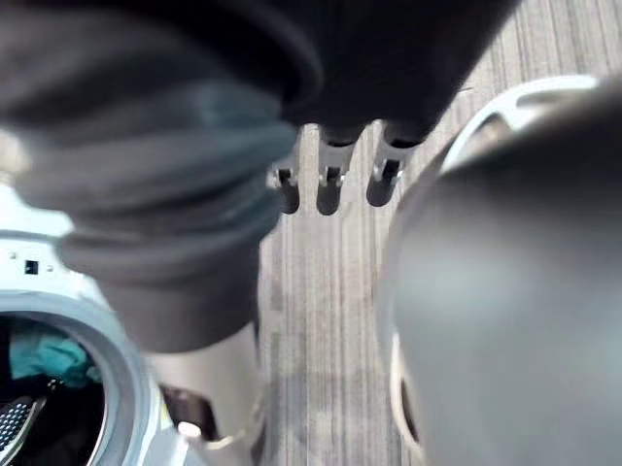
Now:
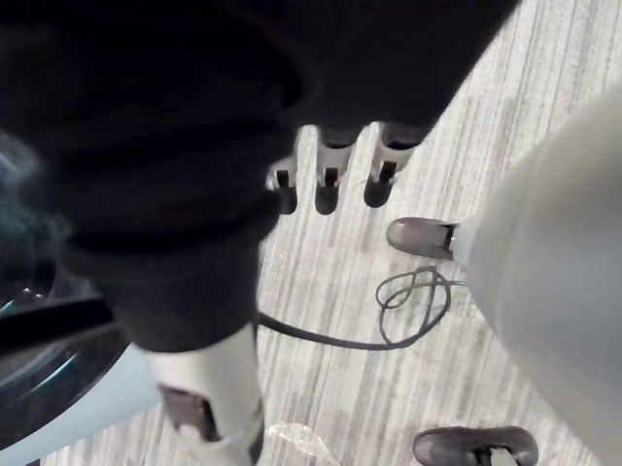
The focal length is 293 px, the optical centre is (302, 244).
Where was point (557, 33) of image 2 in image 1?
[535, 45]
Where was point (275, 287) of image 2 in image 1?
[322, 364]
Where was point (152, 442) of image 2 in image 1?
out of view
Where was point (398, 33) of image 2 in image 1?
on the gripper
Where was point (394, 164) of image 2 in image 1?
on the gripper
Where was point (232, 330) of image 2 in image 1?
on the gripper
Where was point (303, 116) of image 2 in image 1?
on the gripper
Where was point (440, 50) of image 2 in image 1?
on the gripper
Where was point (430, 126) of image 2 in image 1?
on the gripper
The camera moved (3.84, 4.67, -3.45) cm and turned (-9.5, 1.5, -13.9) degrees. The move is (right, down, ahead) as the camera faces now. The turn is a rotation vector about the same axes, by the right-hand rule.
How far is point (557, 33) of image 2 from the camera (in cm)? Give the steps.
In image 1: (535, 45)
Lens distortion: too large to triangulate
Depth ≈ 51.8 cm
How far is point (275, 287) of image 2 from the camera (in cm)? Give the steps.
In image 1: (322, 364)
Lens distortion: small
Without the rotation = (322, 364) rotated by (9.5, -1.5, 13.9) degrees = (291, 311)
Disparity in y = 311 - 287 = 24 px
Pixels from centre = 311 - 244 = 67 px
Depth = (focal length * move down - pixels from centre * move ahead) / disparity = (293 * 4.67 - 67 * (-3.45)) / 24 = (1368.31 - (-231.15)) / 24 = 1599.46 / 24 = 66.6 cm
